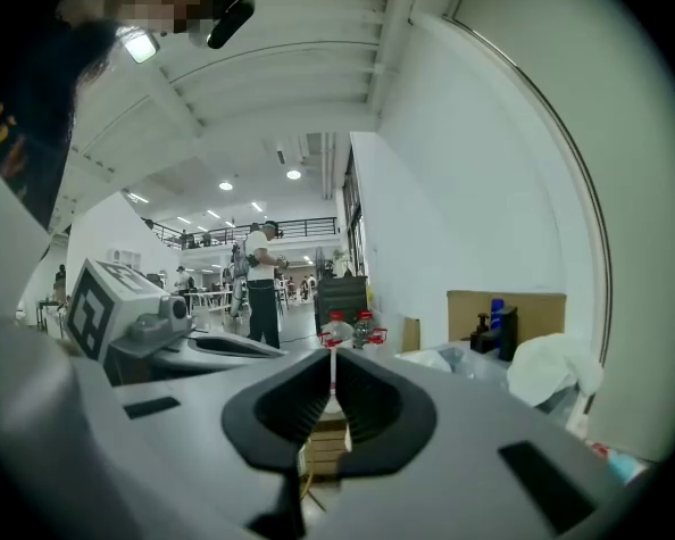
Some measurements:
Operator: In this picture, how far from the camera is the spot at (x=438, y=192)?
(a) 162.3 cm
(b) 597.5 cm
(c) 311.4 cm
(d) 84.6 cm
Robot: (d) 84.6 cm
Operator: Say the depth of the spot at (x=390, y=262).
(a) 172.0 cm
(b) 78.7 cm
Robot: (a) 172.0 cm
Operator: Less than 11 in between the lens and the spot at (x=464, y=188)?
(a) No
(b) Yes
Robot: (a) No
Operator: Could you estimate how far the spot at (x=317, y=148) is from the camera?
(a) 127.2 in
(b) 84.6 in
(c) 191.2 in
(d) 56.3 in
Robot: (c) 191.2 in
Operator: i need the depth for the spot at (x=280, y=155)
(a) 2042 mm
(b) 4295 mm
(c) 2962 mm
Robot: (b) 4295 mm
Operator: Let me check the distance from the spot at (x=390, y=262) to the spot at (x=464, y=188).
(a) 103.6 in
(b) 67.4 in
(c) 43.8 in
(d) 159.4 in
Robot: (c) 43.8 in
